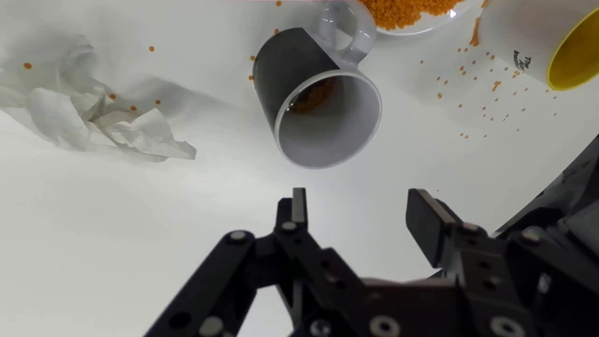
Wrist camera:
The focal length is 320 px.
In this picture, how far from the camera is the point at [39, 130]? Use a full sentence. In camera coordinates, the point at [39, 130] has a depth of 23.6 centimeters.
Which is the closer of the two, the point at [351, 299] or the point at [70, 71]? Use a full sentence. In the depth comparison of the point at [351, 299] and the point at [70, 71], the closer one is the point at [351, 299].
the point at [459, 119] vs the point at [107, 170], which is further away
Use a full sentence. Seen from the camera, of the point at [459, 119] and the point at [107, 170] the further one is the point at [459, 119].
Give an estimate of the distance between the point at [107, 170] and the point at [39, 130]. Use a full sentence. The distance from the point at [107, 170] to the point at [39, 130] is 10.1 centimeters.
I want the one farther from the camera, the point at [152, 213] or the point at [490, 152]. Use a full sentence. Looking at the point at [152, 213] and the point at [490, 152], the one further back is the point at [490, 152].
